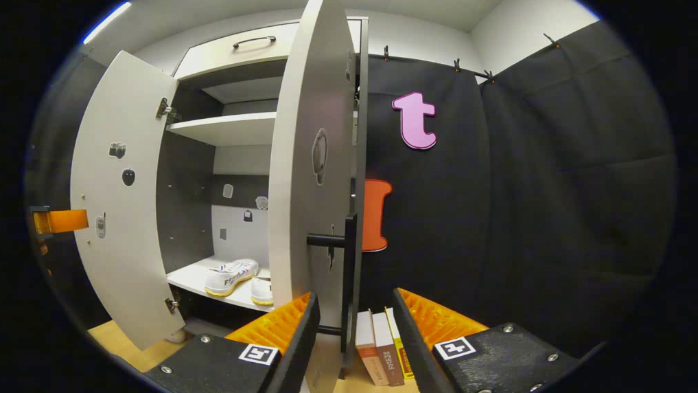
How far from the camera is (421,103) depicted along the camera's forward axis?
814 mm

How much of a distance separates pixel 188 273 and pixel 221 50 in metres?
0.695

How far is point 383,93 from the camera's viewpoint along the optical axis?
82.9cm

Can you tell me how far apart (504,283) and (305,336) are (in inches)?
36.86

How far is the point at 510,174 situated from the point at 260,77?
100.2 centimetres

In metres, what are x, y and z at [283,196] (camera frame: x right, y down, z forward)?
(-0.041, 0.000, 0.134)

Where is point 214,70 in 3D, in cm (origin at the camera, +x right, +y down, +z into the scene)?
(-34.4, -36.0, 38.8)

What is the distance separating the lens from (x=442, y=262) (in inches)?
31.59

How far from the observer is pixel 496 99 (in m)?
0.803

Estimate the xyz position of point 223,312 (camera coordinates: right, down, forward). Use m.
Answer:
(-0.408, 0.436, 0.531)

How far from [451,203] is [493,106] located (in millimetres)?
611

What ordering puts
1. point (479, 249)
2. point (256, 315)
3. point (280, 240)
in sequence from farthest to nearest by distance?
1. point (479, 249)
2. point (256, 315)
3. point (280, 240)

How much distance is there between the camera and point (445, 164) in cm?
81.7

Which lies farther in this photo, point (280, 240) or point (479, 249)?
point (479, 249)

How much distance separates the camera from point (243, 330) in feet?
0.276

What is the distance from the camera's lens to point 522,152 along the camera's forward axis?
2.210ft

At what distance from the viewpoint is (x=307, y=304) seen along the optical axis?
0.412ft

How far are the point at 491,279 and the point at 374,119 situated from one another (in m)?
0.932

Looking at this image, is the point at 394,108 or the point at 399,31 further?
the point at 399,31

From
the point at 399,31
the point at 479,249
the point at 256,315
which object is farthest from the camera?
the point at 399,31

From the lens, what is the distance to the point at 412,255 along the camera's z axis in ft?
2.658

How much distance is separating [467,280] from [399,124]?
813mm

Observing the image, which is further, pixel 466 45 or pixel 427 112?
pixel 466 45
